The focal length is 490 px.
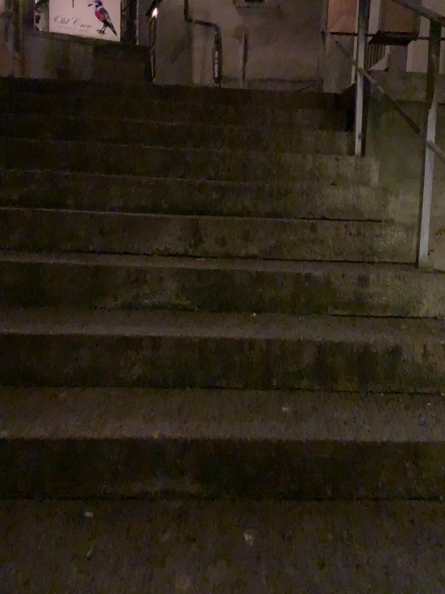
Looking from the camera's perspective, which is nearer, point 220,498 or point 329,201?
point 220,498

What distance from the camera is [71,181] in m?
2.36

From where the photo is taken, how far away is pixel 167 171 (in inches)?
98.4

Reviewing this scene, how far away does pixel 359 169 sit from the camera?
2.69m

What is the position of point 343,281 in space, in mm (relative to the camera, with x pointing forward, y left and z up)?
(1798, -444, 35)

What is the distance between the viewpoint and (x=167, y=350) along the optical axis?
4.79 ft

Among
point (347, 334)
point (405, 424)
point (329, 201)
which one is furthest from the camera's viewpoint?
point (329, 201)

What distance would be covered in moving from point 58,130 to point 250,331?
1971mm

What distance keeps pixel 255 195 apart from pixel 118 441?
4.88ft

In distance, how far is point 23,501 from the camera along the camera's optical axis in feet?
3.84

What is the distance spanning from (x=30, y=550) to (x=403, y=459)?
88cm

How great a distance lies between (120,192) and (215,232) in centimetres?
54

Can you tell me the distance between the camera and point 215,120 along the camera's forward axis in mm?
3107

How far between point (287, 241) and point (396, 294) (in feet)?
1.63

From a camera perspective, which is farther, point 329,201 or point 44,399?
point 329,201

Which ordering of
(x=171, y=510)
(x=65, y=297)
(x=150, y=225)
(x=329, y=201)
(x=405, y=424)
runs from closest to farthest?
(x=171, y=510) → (x=405, y=424) → (x=65, y=297) → (x=150, y=225) → (x=329, y=201)

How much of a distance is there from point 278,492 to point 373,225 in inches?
53.3

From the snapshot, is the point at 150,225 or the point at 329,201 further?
the point at 329,201

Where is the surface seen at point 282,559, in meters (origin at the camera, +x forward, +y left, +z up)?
(1.02, -0.13, -0.56)

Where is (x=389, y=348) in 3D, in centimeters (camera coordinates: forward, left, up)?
(154, -53, -18)

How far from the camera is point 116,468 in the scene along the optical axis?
1176 mm

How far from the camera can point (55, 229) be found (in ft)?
6.64

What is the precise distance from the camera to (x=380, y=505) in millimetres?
1209
